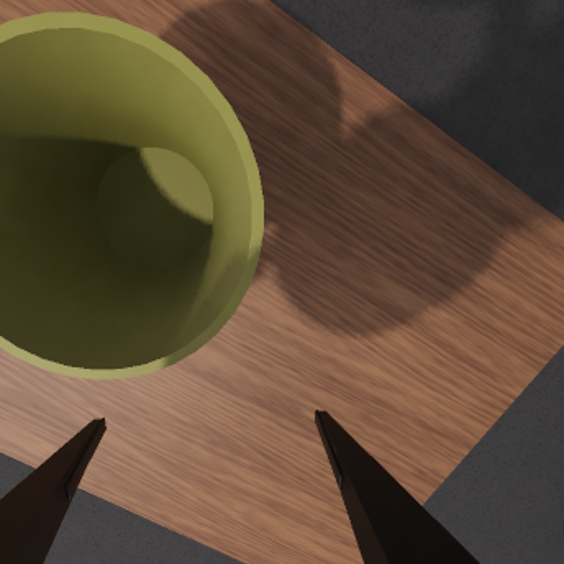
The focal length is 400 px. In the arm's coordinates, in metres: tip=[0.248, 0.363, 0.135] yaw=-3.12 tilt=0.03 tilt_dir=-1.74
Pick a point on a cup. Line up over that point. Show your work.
Cup: at (84, 195)
Going straight down, the gripper lands at: (216, 349)
Error right in the picture ≈ -0.054 m
Error up in the picture ≈ 0.080 m
Picture right, in the arm's axes = (cos(yaw), sin(yaw)) = (cos(-3.12), sin(-3.12)) = (-1.000, -0.022)
Picture up, in the arm's axes = (-sin(yaw), cos(yaw)) = (0.022, -1.000)
Move = error right * picture right + error up * picture up = -0.054 * (-1.000, -0.022) + 0.080 * (0.022, -1.000) = (0.056, -0.079) m
Target = tip + move = (0.248, 0.363) + (0.056, -0.079) = (0.304, 0.284) m
Length of the move = sqrt(0.056^2 + (-0.079)^2) = 0.097 m
Lined up before moving (within 0.02 m)? 0.097 >= 0.02, so no
